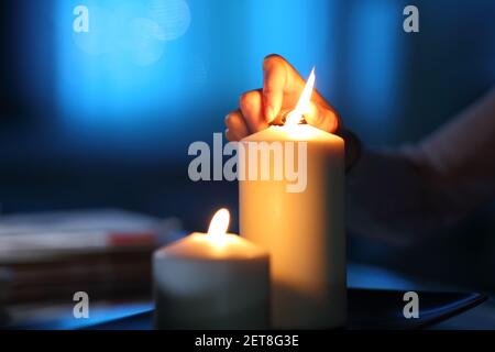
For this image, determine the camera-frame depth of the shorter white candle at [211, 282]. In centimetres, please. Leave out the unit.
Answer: 68.7
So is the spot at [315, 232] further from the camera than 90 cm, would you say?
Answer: No.
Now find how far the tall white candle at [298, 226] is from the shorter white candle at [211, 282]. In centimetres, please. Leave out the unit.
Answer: 8.2
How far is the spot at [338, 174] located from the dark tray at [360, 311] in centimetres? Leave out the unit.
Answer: 11.7
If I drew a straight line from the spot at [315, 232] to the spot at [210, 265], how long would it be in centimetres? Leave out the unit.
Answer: 8.8
